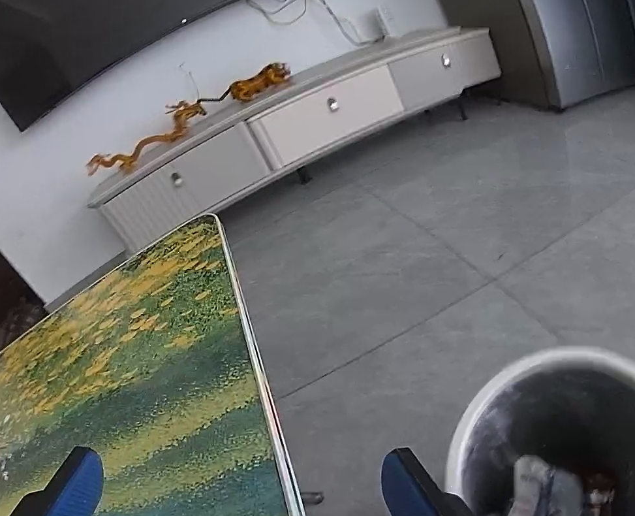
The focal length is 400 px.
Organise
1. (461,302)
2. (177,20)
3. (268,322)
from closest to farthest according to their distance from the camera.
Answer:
(461,302)
(268,322)
(177,20)

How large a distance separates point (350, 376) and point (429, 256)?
398 millimetres

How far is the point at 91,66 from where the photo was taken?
126.1 cm

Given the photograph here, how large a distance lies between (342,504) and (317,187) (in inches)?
48.22

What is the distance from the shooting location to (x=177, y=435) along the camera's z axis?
181 millimetres

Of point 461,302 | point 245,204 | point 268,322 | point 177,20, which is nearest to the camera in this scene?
point 461,302

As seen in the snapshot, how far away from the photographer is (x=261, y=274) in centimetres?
123.8

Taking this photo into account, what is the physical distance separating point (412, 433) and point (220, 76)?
4.772 feet

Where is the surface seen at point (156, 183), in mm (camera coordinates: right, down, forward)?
(-551, -283, 1335)

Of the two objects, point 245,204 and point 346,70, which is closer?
point 346,70

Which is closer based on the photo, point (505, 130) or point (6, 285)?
point (505, 130)

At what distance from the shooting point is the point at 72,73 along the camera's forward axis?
1.241 metres

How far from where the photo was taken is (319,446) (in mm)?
682

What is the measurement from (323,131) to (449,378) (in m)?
1.055

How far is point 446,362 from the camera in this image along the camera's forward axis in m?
0.738

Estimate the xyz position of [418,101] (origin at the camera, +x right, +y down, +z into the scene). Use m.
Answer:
(0.429, -0.650, 1.536)

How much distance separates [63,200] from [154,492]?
66.21 inches

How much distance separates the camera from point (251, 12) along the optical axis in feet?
4.713

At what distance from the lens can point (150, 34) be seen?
1302mm

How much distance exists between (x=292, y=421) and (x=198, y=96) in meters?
1.307

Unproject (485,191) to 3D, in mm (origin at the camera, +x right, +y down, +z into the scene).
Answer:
(521, -222, 1159)

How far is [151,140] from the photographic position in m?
1.431

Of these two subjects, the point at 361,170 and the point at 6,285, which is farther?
the point at 6,285
